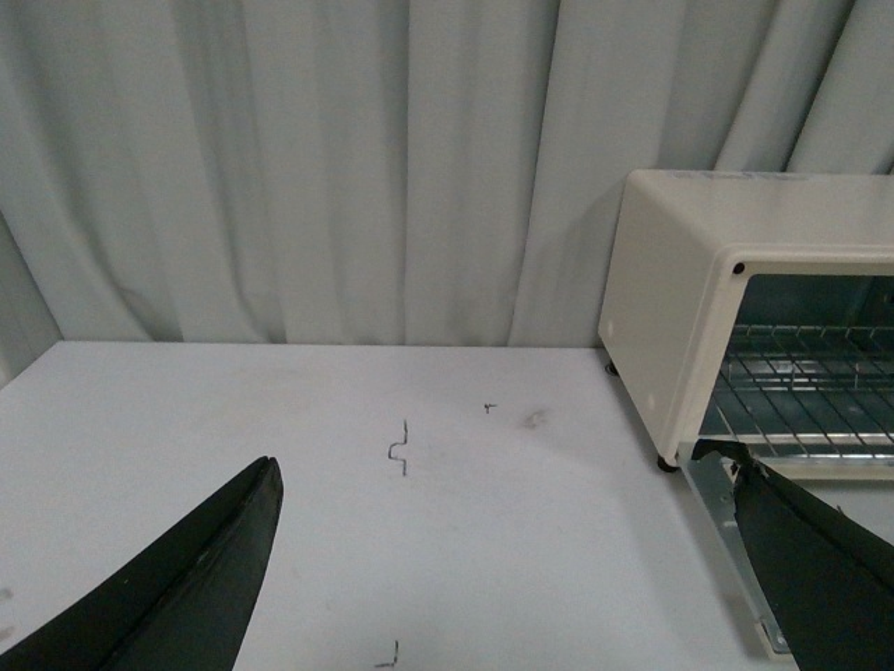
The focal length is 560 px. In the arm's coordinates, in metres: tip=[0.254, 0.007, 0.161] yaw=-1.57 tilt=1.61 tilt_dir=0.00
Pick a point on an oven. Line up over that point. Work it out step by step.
Oven: pixel (685, 280)
Where the gripper would land: below the image
Error right in the image ≈ 0.162 m
Error up in the image ≈ 0.285 m
Image right, in the arm's axes = (cos(yaw), sin(yaw)) = (cos(-1.57), sin(-1.57)) = (0.001, -1.000)
Image up, in the arm's axes = (-sin(yaw), cos(yaw)) = (1.000, 0.001)
Move = error right × image right + error up × image up = 0.162 × (0.001, -1.000) + 0.285 × (1.000, 0.001) = (0.285, -0.162) m
New position = tip + move = (0.254, 0.007) + (0.285, -0.162) = (0.539, -0.155) m
Distance to move = √(0.285² + (-0.162)²) = 0.328 m
Lined up before the move (within 0.02 m)? 0.328 ≥ 0.02, so no
